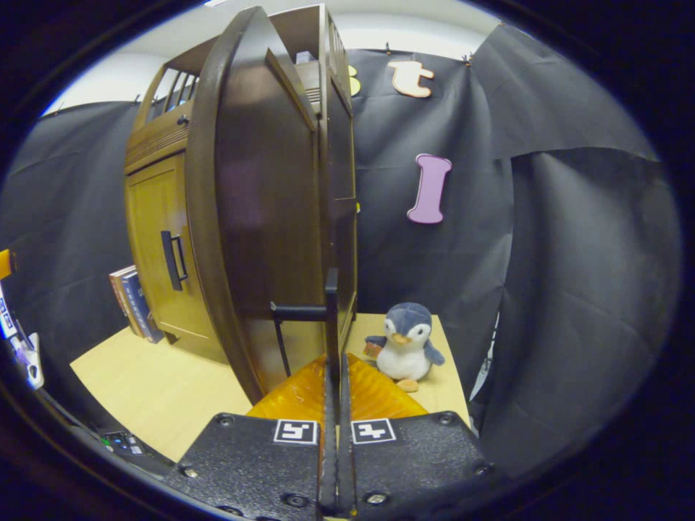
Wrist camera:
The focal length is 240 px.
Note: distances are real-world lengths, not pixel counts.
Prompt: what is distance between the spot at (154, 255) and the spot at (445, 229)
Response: Roughly 94.9 cm.

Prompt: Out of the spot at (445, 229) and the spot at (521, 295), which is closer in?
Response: The spot at (521, 295).

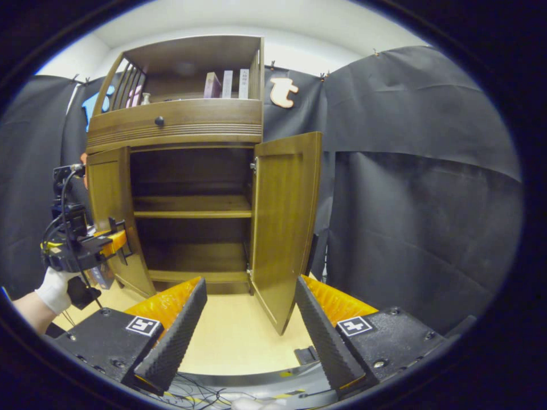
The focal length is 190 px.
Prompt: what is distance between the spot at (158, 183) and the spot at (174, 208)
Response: Roughly 32.4 cm.

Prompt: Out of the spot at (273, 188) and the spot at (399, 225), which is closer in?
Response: The spot at (273, 188).

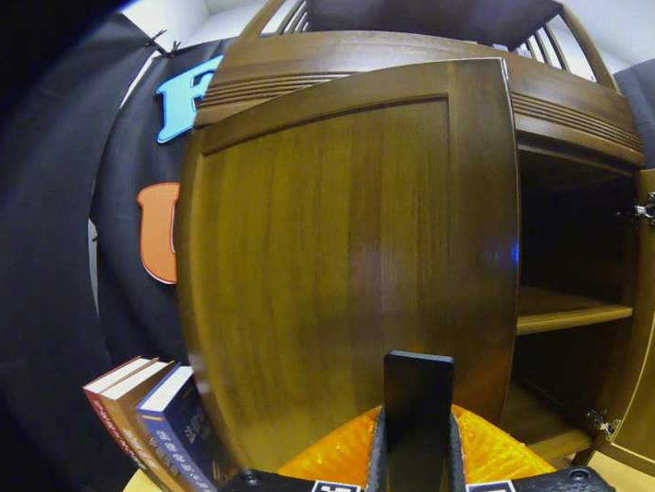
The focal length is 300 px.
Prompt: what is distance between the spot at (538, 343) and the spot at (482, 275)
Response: Roughly 55.4 cm.

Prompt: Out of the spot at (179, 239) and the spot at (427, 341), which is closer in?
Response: The spot at (427, 341).

